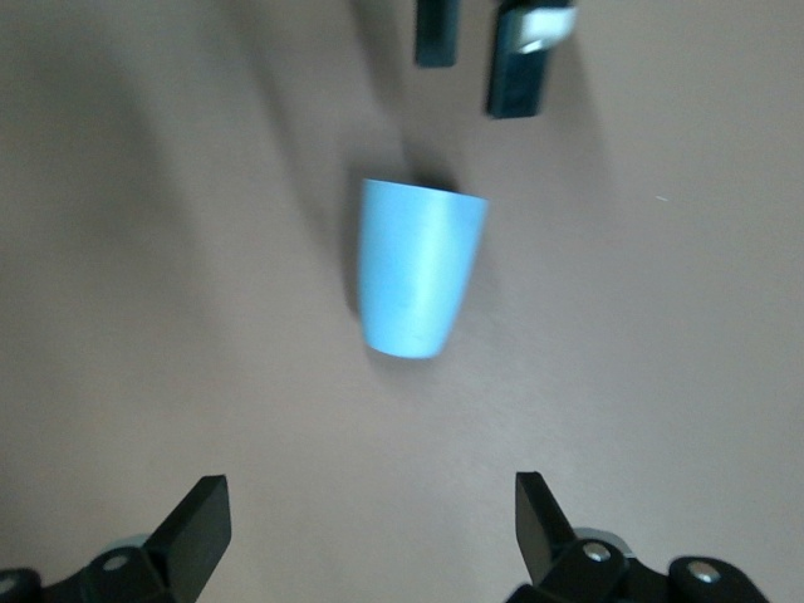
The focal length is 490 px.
Prompt: how far left-right is the cup @ column 418, row 266 relative to the hand
Roughly is fine. Say it as you would aloud.
Response: Right by two centimetres.

Prompt: Say the depth of the cup @ column 418, row 266. Roughly is fine. Say it as you would aloud.
Response: Twenty-nine centimetres.

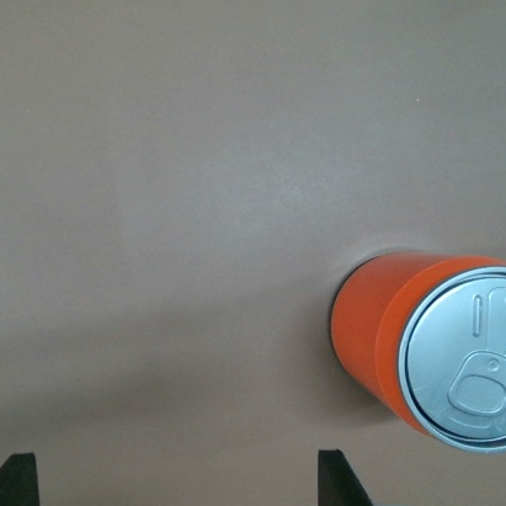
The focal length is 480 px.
Prompt: how far left-right is the can @ column 453, row 352 relative to the hand
Roughly is fine. Say it as you would aloud.
Response: Right by twenty-three centimetres.

Prompt: Say the depth of the can @ column 453, row 352. Roughly is fine. Say it as you would aloud.
Response: Forty-one centimetres.

